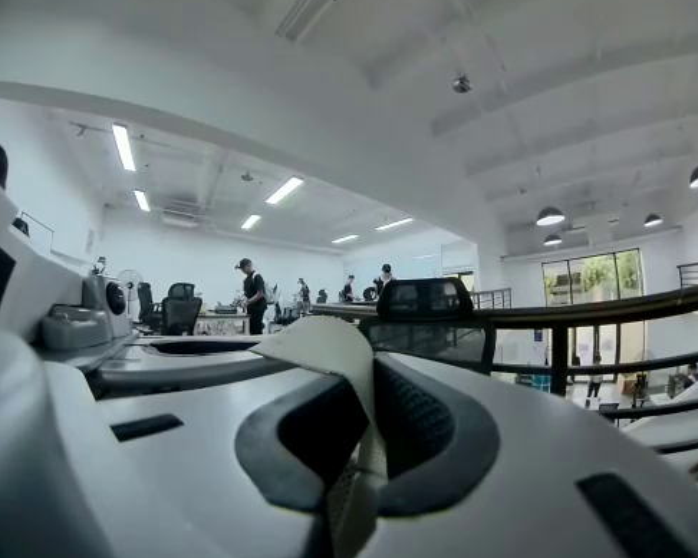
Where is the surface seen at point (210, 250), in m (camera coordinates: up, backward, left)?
(0.728, -5.682, 3.984)

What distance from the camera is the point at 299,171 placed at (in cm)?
184.5

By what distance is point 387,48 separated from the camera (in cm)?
158.8

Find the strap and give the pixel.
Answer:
[320,347]

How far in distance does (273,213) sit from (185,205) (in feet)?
8.325

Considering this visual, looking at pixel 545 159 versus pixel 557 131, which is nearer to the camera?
pixel 557 131

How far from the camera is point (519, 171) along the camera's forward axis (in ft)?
10.822

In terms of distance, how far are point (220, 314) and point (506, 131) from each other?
5559mm

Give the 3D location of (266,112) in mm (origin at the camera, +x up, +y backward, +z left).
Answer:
(1331, -1417, 710)

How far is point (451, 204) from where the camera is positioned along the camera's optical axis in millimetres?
3445

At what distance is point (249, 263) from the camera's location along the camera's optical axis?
371.5 cm

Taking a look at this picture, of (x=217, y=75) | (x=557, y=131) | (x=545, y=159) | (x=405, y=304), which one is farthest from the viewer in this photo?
(x=545, y=159)

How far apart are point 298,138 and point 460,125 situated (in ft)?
8.626

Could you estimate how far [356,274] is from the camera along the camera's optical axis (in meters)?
6.090

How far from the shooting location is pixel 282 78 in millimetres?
1451

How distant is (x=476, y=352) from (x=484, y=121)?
363.0 cm

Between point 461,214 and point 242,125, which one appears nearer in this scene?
point 242,125

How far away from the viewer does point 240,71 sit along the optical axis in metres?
1.221
